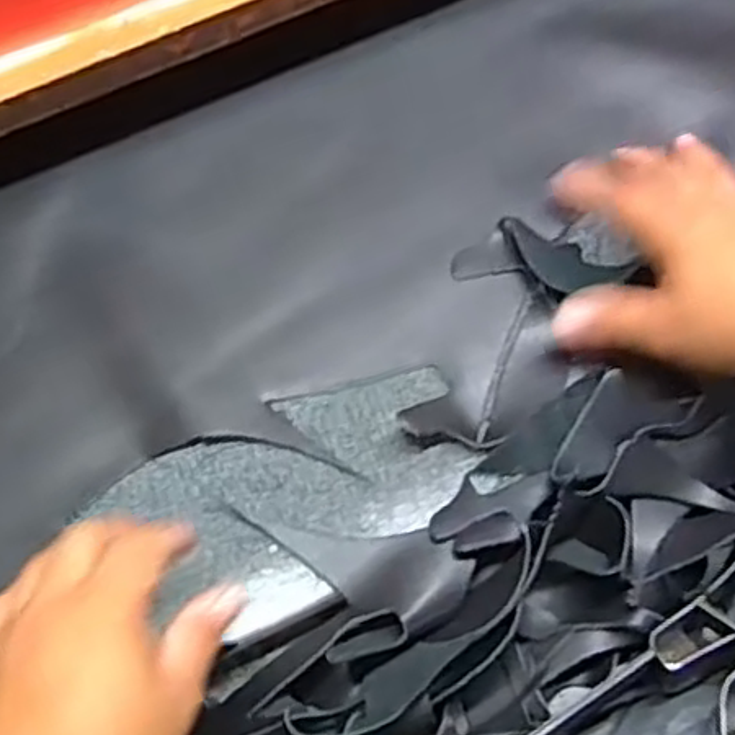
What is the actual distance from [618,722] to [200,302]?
0.303 meters

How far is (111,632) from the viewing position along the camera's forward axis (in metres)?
0.357

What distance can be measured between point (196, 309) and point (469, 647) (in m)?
0.223

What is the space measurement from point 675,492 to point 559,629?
91 millimetres

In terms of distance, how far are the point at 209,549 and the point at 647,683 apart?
230 millimetres

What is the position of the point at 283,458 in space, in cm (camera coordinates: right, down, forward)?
(-4.3, 4.7, 50.2)

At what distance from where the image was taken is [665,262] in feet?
1.569

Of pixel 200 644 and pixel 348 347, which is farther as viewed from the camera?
pixel 348 347

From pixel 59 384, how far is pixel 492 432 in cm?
22.4

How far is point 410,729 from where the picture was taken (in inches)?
17.90

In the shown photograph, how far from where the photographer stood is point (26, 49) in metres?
0.508

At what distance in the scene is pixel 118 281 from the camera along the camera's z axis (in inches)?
20.82

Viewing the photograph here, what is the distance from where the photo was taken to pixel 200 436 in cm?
50.4

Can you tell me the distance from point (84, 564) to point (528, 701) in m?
0.226

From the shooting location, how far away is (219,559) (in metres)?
0.483

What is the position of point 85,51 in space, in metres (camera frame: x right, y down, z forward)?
(-0.139, -0.153, 0.514)

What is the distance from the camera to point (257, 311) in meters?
0.529

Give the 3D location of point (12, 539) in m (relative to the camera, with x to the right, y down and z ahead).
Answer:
(-0.178, 0.087, 0.489)

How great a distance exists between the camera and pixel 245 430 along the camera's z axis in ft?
1.657
